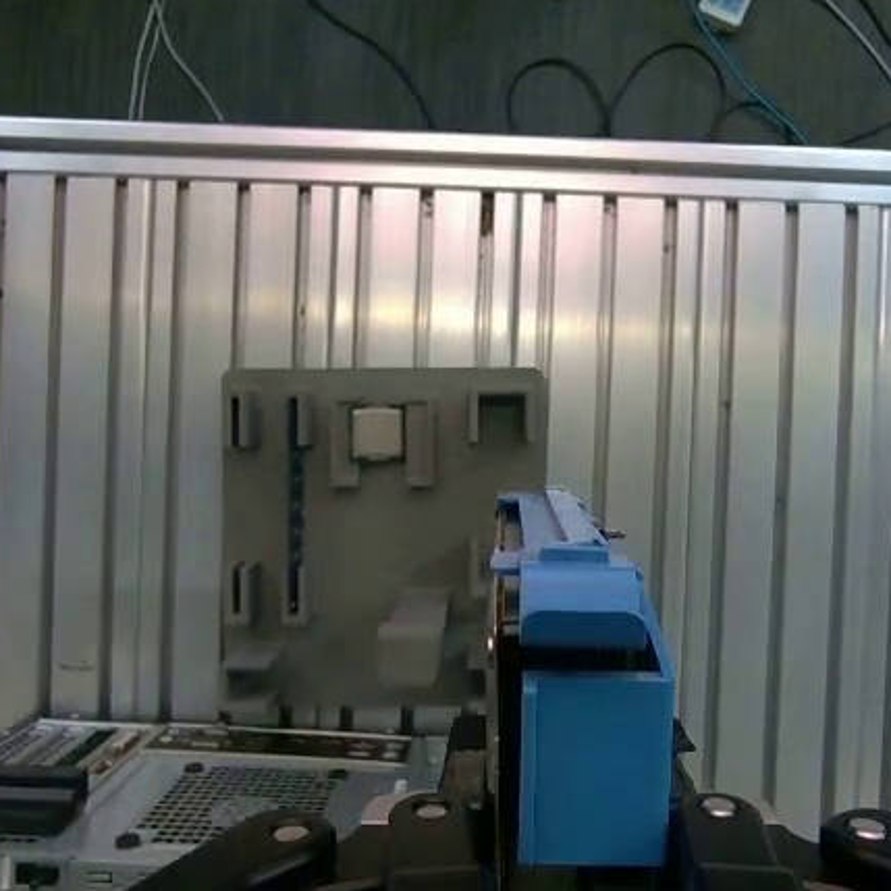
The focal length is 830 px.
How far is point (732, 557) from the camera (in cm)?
54.1
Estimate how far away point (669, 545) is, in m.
0.54
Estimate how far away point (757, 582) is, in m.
0.54
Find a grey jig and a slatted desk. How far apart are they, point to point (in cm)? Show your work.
Grey jig: at (387, 555), depth: about 53.0 cm
Slatted desk: at (842, 449), depth: about 54.3 cm
Difference in the image plane: about 30.6 cm
Depth difference = 54.3 - 53.0 = 1.3 cm
Total distance = sqrt(difference in the image plane^2 + depth difference^2) = sqrt(30.6^2 + 1.3^2) = 30.6 cm
